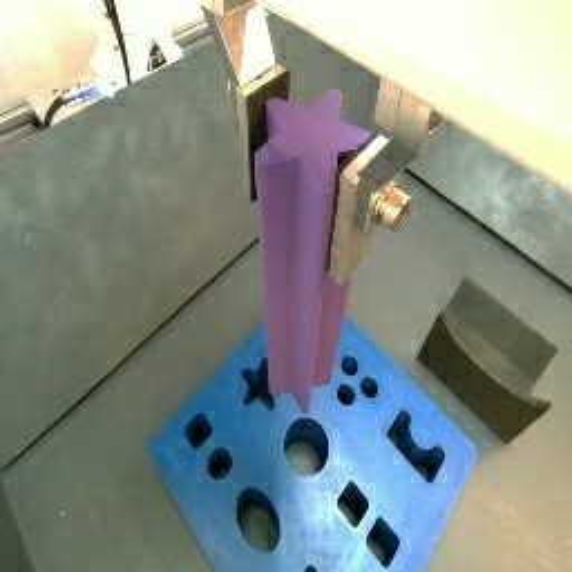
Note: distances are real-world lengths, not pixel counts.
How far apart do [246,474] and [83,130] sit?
12.84 inches

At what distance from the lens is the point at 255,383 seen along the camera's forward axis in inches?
15.13

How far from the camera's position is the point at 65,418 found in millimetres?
389

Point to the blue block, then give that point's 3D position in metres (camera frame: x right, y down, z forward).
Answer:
(338, 459), at (0.056, 0.121, 0.329)

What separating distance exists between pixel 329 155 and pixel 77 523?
0.368 meters

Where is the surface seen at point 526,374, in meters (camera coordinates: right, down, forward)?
(0.305, 0.080, 0.428)

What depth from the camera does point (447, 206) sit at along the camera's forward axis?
0.576 meters

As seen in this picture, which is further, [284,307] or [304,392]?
[304,392]

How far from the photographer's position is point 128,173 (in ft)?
1.350

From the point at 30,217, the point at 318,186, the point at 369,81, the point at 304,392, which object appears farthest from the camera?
the point at 369,81

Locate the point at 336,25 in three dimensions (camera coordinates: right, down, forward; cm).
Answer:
(1.3, -4.6, 8.1)

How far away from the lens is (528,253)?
0.525 m

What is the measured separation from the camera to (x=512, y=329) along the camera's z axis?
435mm

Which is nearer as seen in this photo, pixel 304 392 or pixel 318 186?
pixel 318 186

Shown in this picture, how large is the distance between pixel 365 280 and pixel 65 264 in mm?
374

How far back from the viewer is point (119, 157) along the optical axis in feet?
1.332

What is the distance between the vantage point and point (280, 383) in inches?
8.93

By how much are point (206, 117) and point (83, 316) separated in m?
0.241
